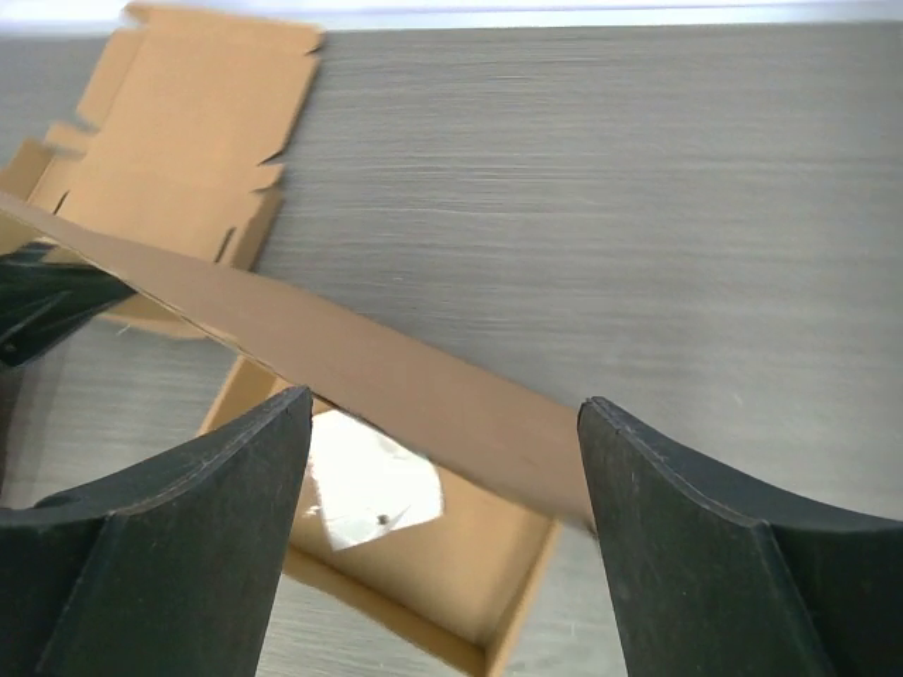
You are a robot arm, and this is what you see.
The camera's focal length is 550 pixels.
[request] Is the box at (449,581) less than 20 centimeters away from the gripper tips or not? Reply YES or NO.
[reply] NO
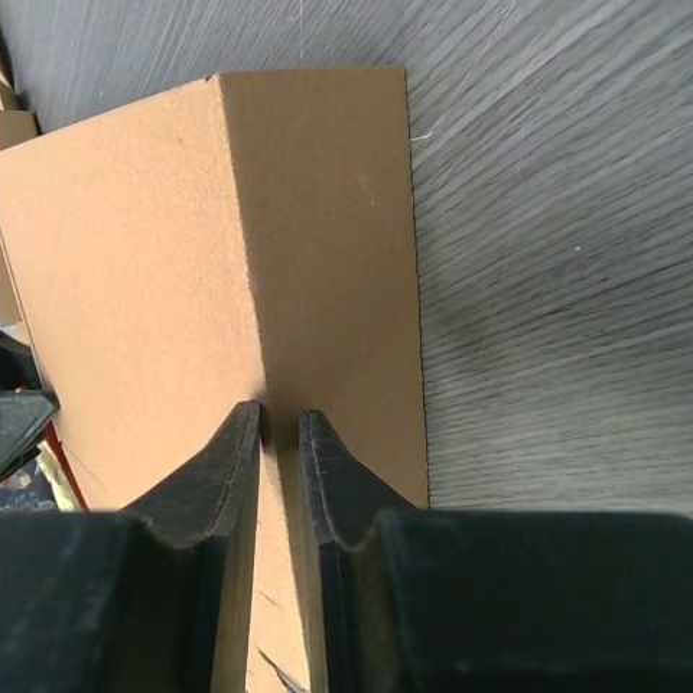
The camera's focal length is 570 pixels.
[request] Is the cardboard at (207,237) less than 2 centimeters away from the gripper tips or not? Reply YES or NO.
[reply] NO
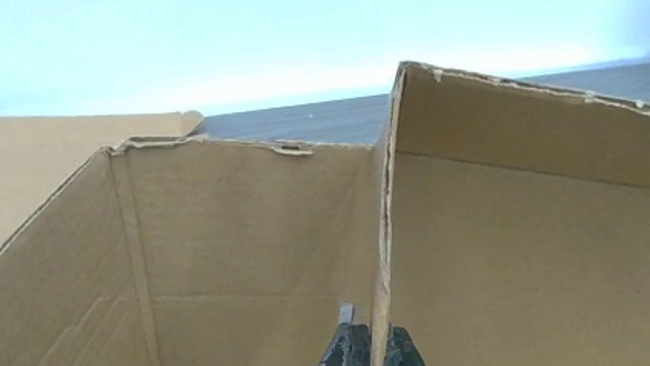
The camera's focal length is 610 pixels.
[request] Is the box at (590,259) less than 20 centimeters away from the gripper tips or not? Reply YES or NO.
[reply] YES
